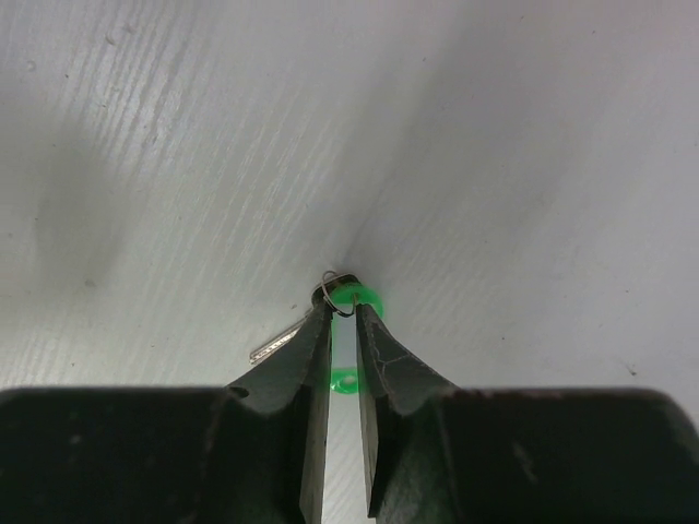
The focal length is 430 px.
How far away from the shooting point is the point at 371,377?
90mm

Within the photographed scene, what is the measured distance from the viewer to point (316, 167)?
14.2cm

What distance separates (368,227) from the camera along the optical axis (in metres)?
0.152

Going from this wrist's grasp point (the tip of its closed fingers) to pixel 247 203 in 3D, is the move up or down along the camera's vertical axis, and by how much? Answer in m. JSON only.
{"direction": "up", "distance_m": 0.037}

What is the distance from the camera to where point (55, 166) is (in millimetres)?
130

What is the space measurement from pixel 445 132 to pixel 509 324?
8.4cm

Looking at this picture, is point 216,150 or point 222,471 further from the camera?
point 216,150

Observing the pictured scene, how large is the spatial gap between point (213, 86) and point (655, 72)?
15.0 cm

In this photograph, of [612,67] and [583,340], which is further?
[583,340]

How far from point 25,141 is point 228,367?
99 millimetres

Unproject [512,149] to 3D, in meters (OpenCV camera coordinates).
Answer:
(0.058, -0.040, 0.149)

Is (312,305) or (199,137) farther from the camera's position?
(312,305)

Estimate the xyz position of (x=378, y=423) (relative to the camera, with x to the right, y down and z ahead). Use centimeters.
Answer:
(0.5, 2.6, 6.9)

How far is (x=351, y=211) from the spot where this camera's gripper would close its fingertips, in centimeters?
3.5

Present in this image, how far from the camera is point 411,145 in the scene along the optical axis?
144 millimetres

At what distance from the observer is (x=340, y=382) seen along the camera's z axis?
0.173m

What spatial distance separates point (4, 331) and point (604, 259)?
0.225 metres

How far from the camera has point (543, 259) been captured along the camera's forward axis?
0.548ft

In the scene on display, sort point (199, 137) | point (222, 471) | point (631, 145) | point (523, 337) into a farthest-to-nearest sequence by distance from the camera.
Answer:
point (523, 337)
point (631, 145)
point (199, 137)
point (222, 471)

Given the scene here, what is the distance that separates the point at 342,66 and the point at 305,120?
20 mm

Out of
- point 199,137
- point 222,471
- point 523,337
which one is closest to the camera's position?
point 222,471

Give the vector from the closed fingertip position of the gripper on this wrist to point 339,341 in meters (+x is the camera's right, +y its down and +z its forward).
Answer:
(-0.002, 0.013, 0.017)

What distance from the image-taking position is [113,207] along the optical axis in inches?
5.39

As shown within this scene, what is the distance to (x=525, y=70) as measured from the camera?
0.141 meters

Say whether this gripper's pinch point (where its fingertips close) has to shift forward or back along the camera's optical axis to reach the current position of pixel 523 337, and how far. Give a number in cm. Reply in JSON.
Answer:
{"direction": "forward", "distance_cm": 3.0}

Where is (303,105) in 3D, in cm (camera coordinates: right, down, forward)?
(-1.5, -5.0, 13.5)
